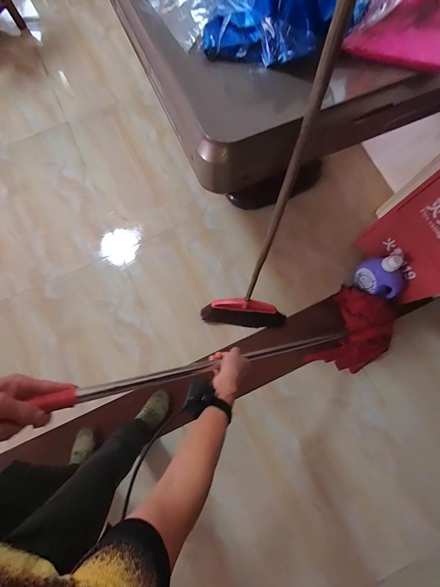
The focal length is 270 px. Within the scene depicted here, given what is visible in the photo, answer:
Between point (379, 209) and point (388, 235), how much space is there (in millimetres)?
312

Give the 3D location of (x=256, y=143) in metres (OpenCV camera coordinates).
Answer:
(0.068, -0.281, 0.499)

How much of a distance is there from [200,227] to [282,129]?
83.5 centimetres

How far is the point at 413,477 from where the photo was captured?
1.073 metres

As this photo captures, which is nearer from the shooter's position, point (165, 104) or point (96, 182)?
point (165, 104)

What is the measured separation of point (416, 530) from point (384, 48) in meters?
1.499

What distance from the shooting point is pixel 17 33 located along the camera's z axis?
5.192 ft

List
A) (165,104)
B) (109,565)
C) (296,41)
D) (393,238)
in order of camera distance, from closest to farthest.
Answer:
1. (109,565)
2. (296,41)
3. (165,104)
4. (393,238)

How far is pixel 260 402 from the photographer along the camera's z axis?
1.140 metres

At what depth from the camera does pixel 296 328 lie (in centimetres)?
113.7

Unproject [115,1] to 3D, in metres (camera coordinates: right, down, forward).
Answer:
(-0.297, -0.826, 0.753)

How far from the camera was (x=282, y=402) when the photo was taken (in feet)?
3.730

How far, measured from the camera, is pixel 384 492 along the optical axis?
1.062m

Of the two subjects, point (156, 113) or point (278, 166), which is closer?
point (278, 166)

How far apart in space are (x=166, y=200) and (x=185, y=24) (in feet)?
2.706

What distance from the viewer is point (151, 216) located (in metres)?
1.299

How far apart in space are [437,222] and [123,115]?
4.738 ft

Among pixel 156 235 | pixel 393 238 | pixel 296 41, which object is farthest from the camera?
pixel 156 235

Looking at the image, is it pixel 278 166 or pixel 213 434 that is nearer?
pixel 213 434

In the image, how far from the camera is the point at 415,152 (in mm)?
1197

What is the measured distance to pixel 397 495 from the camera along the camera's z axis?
1059 mm

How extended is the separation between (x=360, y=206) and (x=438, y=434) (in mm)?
1087

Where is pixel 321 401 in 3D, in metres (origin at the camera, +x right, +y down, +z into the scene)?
(0.433, 0.457, 1.129)
